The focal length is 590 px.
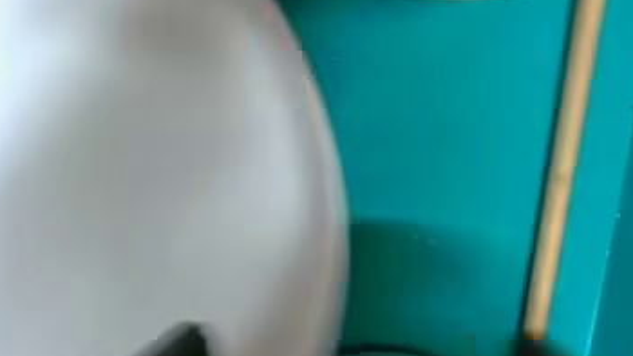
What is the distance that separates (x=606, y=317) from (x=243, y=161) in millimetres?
131

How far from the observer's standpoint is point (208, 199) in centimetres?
17.2

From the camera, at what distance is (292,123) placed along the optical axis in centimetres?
16.3

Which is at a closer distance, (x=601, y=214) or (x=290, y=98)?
(x=290, y=98)

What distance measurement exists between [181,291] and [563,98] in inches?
5.02

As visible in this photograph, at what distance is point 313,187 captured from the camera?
169 mm

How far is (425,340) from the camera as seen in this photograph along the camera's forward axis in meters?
0.20

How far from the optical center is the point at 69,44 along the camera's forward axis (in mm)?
157

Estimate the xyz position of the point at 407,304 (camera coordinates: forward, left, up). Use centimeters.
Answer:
(19.1, -3.0, -4.1)

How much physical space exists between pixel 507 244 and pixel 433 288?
0.03 metres

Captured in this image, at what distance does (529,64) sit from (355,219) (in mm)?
69

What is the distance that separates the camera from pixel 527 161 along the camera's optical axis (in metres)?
0.17

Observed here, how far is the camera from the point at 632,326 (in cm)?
18.6

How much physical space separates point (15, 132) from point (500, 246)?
146 millimetres

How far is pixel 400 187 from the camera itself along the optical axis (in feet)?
0.58

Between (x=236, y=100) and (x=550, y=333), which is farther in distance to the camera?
(x=550, y=333)

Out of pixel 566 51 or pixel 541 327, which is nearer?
pixel 566 51

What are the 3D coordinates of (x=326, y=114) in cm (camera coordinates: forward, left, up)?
(16.8, -0.3, 1.8)

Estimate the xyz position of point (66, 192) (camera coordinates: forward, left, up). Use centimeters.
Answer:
(17.2, 7.0, -0.4)

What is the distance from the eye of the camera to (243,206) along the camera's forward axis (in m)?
0.17

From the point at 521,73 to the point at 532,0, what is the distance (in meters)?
0.02
